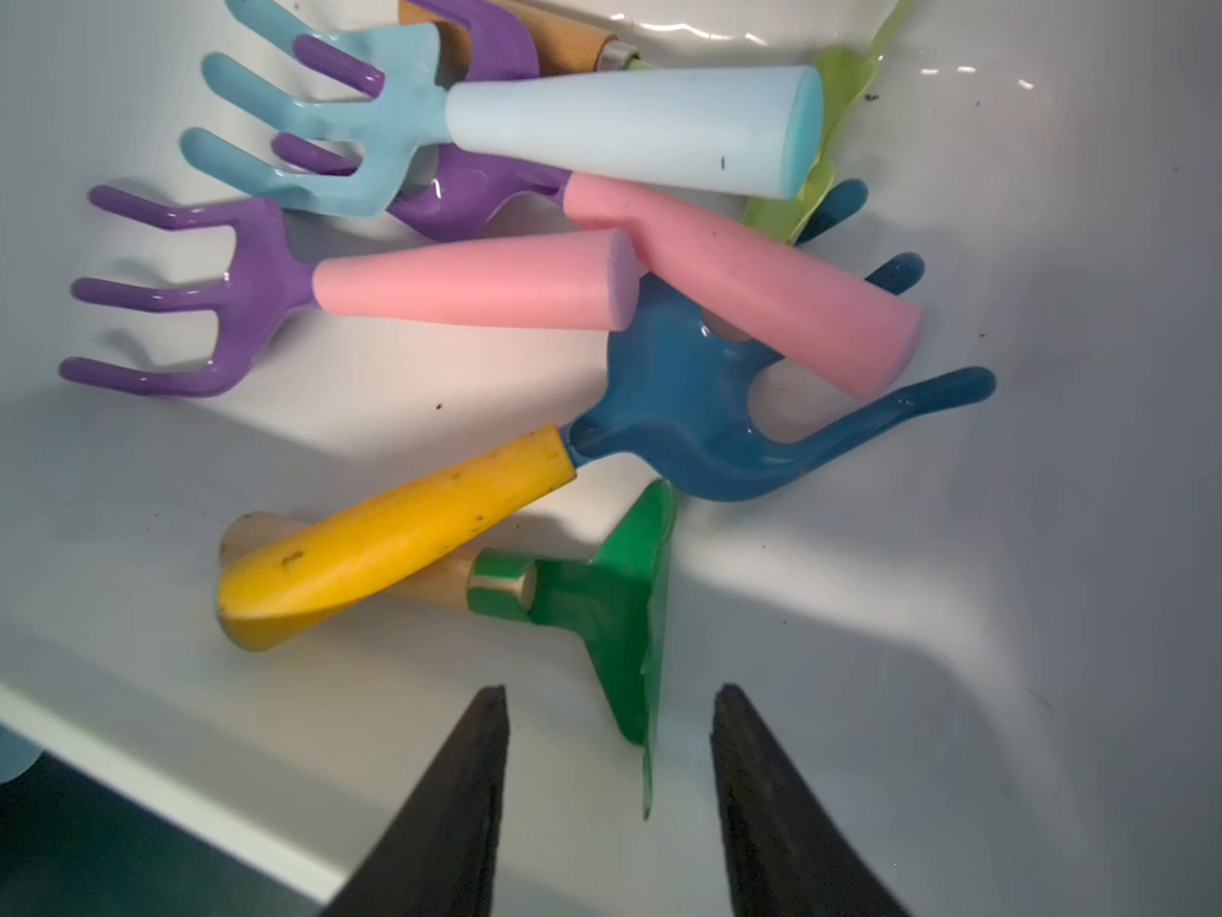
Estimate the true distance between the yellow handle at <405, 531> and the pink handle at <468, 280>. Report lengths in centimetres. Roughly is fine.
Approximately 6 centimetres

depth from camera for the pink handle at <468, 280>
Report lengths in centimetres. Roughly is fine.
Approximately 14 centimetres

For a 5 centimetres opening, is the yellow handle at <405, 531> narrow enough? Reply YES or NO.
YES

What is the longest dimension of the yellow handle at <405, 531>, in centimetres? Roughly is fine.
Approximately 9 centimetres

